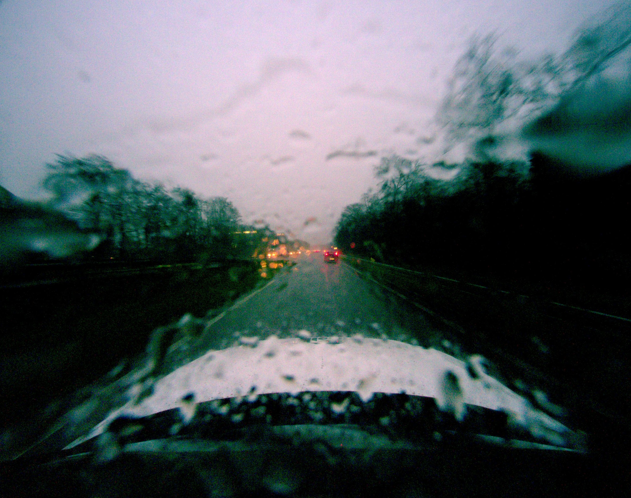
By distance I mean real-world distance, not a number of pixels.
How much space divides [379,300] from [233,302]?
4318 millimetres

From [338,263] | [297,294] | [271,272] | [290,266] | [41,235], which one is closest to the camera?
[297,294]

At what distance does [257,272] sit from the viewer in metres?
16.2

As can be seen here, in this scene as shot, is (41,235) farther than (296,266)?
Yes

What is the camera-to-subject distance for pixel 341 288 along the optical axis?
9.46 m

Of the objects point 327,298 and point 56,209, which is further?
point 56,209

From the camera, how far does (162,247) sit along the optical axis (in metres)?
12.1

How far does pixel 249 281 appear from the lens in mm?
11606

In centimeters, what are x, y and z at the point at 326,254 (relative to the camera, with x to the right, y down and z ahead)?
(72, 79, 2723)

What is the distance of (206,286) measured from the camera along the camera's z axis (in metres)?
10.5

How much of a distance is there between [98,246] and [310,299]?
181ft

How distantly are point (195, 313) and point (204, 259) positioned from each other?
35.4ft

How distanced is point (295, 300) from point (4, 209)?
158ft

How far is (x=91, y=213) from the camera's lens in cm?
3933

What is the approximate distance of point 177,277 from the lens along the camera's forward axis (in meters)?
12.0

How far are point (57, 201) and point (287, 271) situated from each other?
5322 cm

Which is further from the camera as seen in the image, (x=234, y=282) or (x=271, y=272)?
(x=271, y=272)

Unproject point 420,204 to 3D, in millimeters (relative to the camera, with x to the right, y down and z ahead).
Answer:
(9005, -3826, 21132)

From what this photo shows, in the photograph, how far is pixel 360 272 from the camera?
1536 cm

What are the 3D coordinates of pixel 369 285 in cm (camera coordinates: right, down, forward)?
(314, 236, 1494)

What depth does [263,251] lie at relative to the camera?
14.5 m

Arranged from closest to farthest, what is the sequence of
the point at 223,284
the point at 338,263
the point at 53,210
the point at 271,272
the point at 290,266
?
the point at 223,284 < the point at 271,272 < the point at 290,266 < the point at 338,263 < the point at 53,210

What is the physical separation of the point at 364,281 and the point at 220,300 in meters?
9.52
